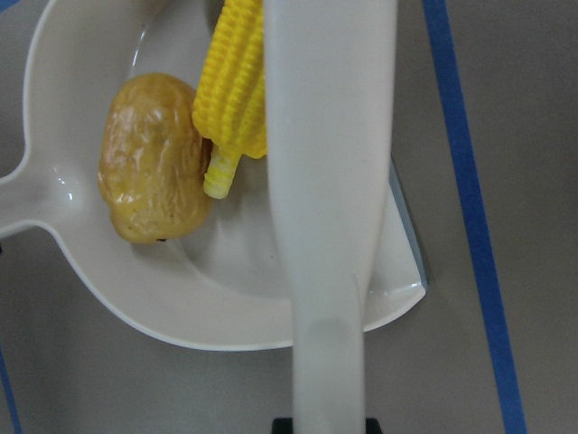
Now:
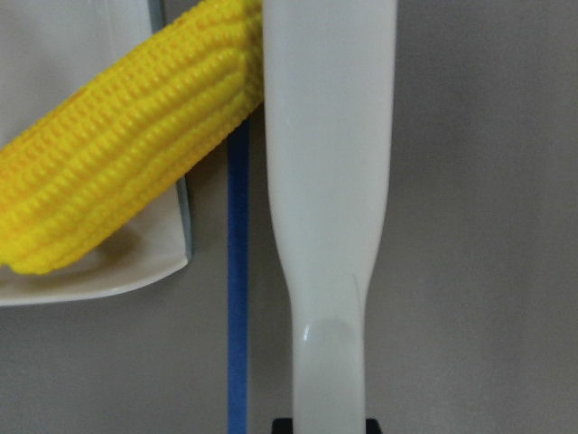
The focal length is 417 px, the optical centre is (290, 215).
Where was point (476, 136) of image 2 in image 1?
out of view
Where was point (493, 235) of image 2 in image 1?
out of view
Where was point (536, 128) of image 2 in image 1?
out of view
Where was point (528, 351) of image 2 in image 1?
out of view
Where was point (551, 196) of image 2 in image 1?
out of view
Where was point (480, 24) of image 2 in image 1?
out of view
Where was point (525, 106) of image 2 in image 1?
out of view
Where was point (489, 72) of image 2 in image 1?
out of view
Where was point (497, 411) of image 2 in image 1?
out of view
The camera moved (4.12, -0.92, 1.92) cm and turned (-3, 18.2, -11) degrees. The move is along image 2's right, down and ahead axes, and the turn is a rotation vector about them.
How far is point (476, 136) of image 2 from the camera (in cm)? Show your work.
In image 1: out of view, so can't triangulate
Estimated depth ≈ 18.4 cm
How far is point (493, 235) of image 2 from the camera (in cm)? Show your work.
In image 1: out of view, so can't triangulate
Estimated depth ≈ 19.0 cm
